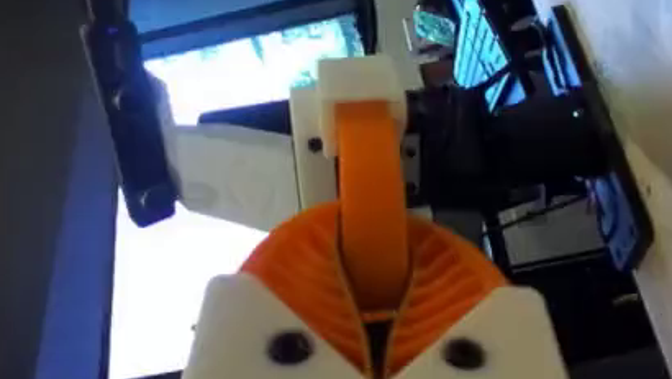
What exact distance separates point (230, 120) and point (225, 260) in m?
2.390

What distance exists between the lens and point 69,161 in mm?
2917

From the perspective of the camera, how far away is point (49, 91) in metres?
3.062

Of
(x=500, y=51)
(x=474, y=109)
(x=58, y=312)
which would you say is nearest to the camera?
(x=474, y=109)

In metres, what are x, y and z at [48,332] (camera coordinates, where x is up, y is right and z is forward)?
(-0.613, -1.233, 2.653)

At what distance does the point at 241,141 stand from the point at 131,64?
0.079 m

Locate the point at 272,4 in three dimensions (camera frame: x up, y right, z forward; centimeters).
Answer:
(94.0, -31.8, 304.3)

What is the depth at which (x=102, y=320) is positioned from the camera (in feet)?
8.638

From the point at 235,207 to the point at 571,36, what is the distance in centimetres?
27.6

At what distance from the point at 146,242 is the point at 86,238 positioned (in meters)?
0.270

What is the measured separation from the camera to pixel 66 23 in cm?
317.7

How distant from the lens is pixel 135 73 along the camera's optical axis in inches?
13.91

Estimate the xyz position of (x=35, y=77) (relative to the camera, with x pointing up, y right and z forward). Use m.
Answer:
(0.564, -1.514, 3.099)

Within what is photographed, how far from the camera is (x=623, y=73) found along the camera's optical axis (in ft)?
1.177

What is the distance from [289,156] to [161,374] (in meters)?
2.447

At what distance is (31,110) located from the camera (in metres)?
3.035

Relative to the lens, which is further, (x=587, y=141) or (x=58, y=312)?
(x=58, y=312)

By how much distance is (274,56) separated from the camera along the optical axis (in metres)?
3.030

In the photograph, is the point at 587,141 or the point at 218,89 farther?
the point at 218,89

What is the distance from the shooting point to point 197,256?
2.724m

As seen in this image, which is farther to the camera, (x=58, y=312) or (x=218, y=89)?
(x=218, y=89)

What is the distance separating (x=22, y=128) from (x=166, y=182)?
3.016 metres

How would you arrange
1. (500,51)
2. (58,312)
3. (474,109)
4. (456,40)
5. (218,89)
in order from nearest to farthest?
(474,109) → (500,51) → (456,40) → (58,312) → (218,89)
